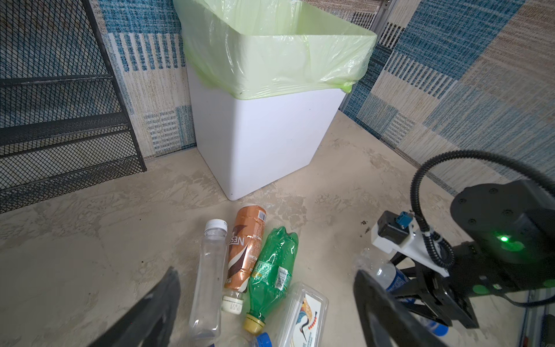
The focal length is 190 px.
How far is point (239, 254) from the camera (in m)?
0.323
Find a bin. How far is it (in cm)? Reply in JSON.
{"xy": [278, 58], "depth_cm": 24.7}
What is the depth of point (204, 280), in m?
0.275
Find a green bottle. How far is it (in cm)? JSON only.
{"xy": [272, 272], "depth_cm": 33.1}
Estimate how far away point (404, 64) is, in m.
0.653
